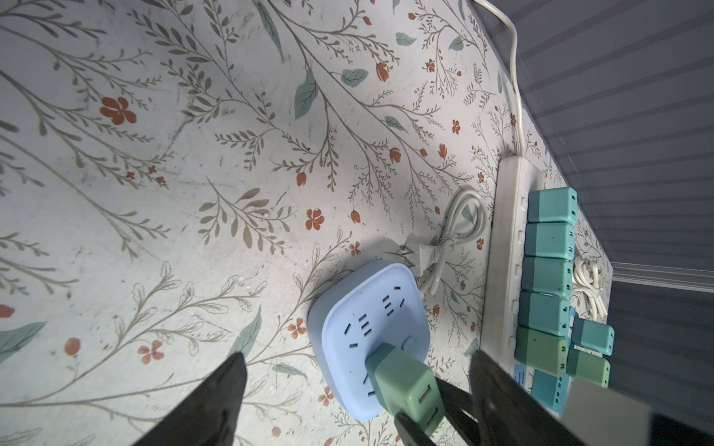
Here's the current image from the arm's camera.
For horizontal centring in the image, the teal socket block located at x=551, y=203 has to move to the left.
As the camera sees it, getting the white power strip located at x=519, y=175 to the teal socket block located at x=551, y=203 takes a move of 3.3 centimetres right, 3.5 centimetres down and 1.3 centimetres back.
